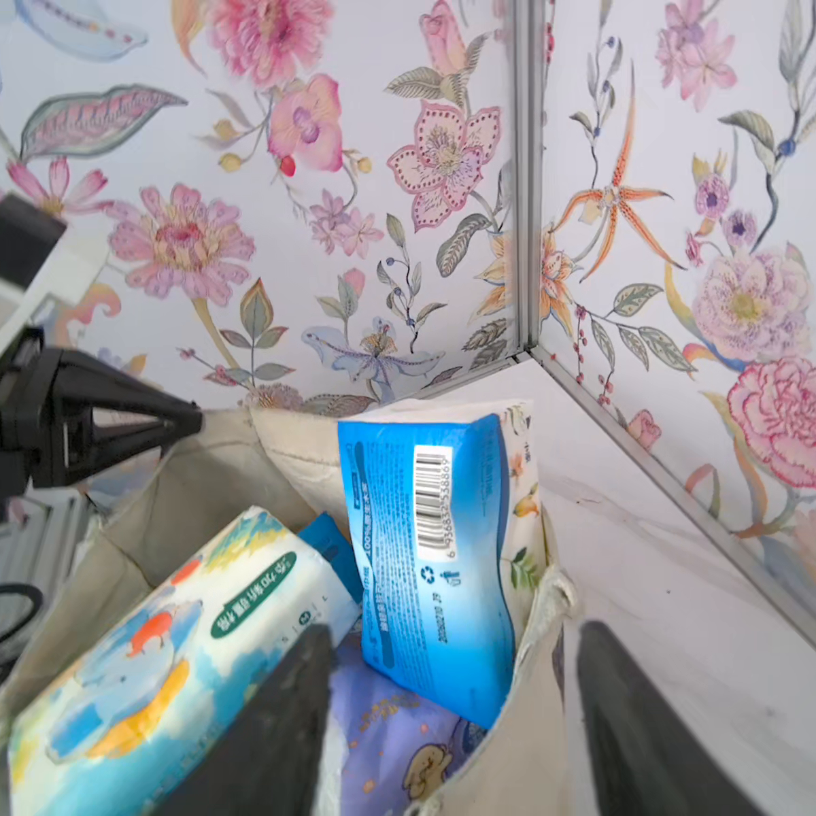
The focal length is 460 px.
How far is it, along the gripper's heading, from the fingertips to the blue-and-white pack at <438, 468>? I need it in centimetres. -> 9.6 cm.
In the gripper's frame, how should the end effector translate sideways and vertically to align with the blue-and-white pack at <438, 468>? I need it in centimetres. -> Left: 0.7 cm; down: 2.5 cm.
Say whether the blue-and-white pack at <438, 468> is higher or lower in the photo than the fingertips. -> Higher.
